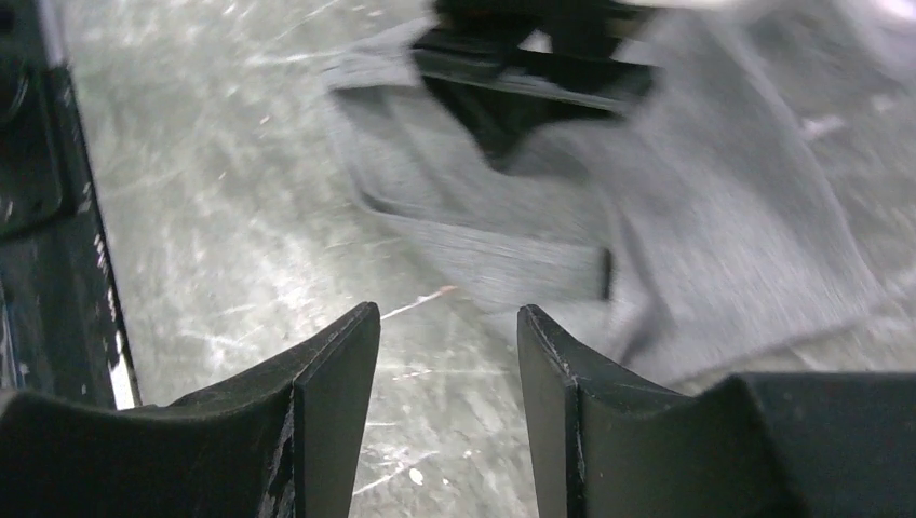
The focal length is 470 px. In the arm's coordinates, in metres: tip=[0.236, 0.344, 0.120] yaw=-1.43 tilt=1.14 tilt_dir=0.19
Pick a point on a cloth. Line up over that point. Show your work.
Cloth: at (659, 223)
Spot straight below the gripper: (477, 345)
Offset right in the picture ≈ 0.100 m
Offset up in the picture ≈ 0.064 m
Picture right, in the arm's axes = (cos(yaw), sin(yaw)) = (cos(-1.43), sin(-1.43)) = (0.140, -0.990)
Picture up, in the arm's axes = (-sin(yaw), cos(yaw)) = (0.990, 0.140)
Move = offset right × picture right + offset up × picture up = 0.100 × (0.140, -0.990) + 0.064 × (0.990, 0.140) = (0.077, -0.090) m
New position = tip + move = (0.236, 0.344) + (0.077, -0.090) = (0.313, 0.254) m
Distance to move = √(0.077² + (-0.090)²) = 0.118 m
Lined up to begin with (within 0.02 m)? 0.118 ≥ 0.02, so no
